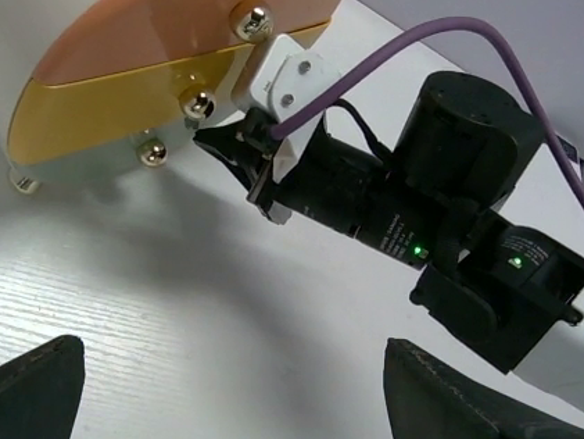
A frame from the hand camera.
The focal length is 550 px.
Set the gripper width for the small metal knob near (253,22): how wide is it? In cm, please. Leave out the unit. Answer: 2.1
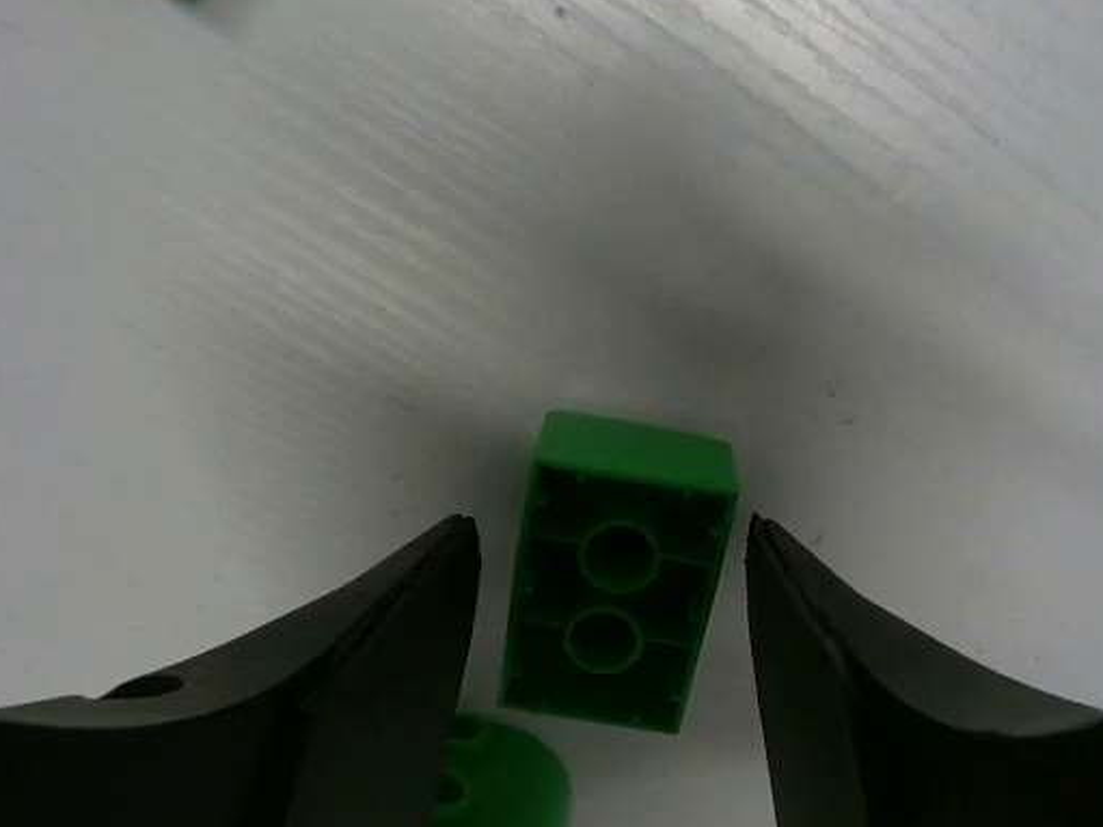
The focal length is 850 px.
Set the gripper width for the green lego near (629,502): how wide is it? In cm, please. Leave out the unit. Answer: 3.2
